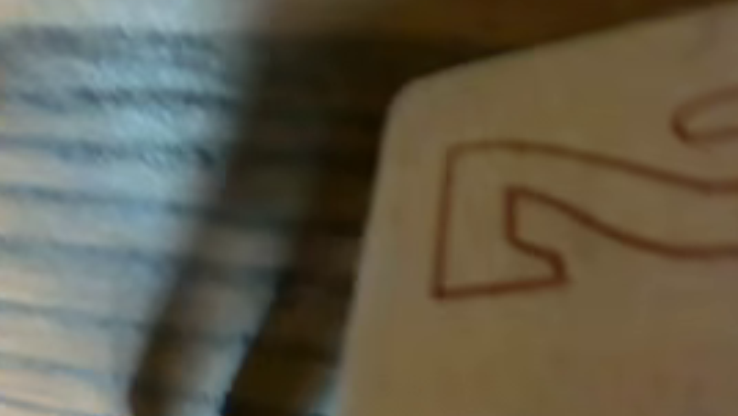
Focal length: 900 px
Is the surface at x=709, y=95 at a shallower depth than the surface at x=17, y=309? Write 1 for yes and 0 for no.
1

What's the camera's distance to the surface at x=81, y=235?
That's 7.6 centimetres.

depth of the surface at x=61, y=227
Roughly 7.6 centimetres from the viewpoint.

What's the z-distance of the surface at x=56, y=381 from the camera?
Roughly 9.1 centimetres from the viewpoint.

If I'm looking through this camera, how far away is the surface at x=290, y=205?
The depth is 7.1 centimetres.

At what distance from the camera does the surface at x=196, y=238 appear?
Roughly 7.4 centimetres.

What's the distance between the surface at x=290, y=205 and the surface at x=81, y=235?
Estimated: 2.0 centimetres.

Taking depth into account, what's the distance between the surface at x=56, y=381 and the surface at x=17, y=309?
approx 1.1 centimetres

